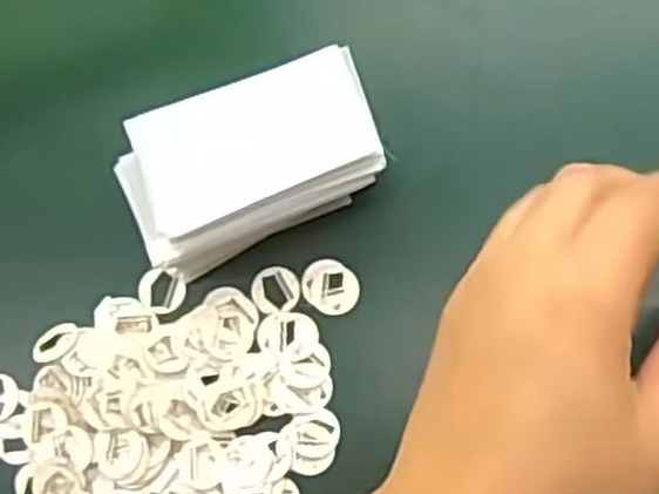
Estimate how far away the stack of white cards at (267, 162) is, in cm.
30.8
